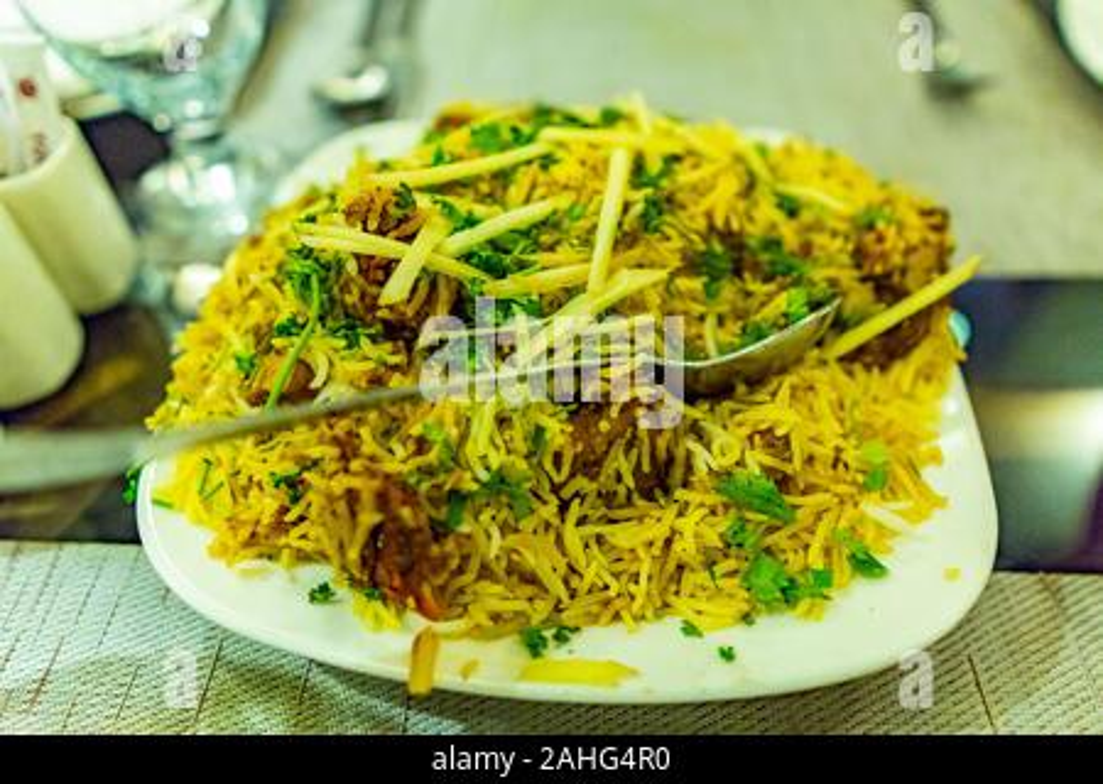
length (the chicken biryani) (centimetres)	24
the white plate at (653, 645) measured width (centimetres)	24
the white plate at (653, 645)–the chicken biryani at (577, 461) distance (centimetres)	6
